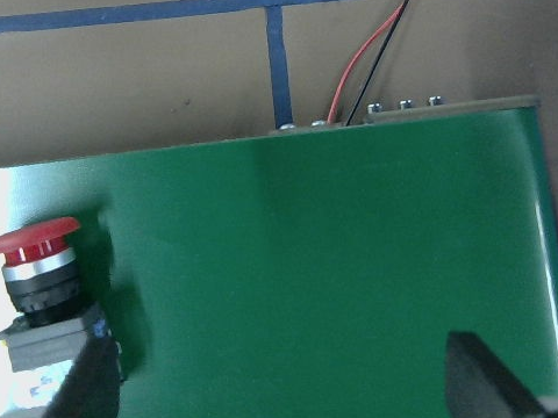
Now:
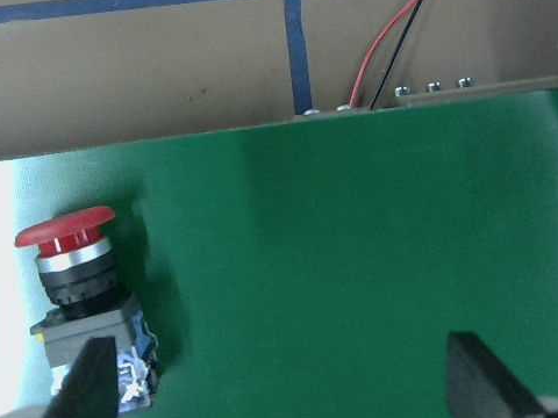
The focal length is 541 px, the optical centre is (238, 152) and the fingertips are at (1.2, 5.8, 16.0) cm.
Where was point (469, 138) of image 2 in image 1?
[441, 154]
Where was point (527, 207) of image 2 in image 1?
[495, 219]
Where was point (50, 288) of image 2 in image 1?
[14, 296]
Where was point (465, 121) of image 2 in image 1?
[437, 137]
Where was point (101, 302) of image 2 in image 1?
[63, 310]
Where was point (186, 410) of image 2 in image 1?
[148, 414]
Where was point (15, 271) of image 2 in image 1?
out of view
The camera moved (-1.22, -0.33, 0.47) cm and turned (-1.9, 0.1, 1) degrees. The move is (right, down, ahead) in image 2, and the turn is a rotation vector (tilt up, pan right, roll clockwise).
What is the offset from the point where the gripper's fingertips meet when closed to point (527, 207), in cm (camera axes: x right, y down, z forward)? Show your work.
Match in image 1: (495, 219)
Lens distortion: small
Without the rotation = (495, 219) rotated by (1.9, -0.1, -1) degrees = (494, 196)
Parallax in x = 494 - 527 = -33 px
Pixels from centre = 494 - 238 = 256 px
Depth = (focal length * move right - pixels from centre * move ahead) / parallax = (541 * (-1.22) - 256 * 0.47) / (-33) = (-660.02 - 120.32) / (-33) = -780.34 / (-33) = 23.6 cm
Right of the camera = (x - centre x) * depth / focal length = (527 - 238) * 23.6 / 541 = 12.6 cm
Down from the camera = (y - centre y) * depth / focal length = (207 - 152) * 23.6 / 541 = 2.4 cm
Offset = (right, down, depth) - fingertips = (12.6, 2.4, 23.6) - (1.2, 5.8, 16.0) = (11.4, -3.4, 7.6) cm
Between the fingers? no
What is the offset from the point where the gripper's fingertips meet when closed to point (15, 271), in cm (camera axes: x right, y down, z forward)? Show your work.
Match in image 1: out of view, so can't triangulate
Estimated depth ~ 23.4 cm
Right of the camera = (x - centre x) * depth / focal length = (15 - 238) * 23.4 / 541 = -9.6 cm
Down from the camera = (y - centre y) * depth / focal length = (271 - 152) * 23.4 / 541 = 5.1 cm
Offset = (right, down, depth) - fingertips = (-9.6, 5.1, 23.4) - (1.2, 5.8, 16.0) = (-10.8, -0.7, 7.4) cm
Between the fingers? no
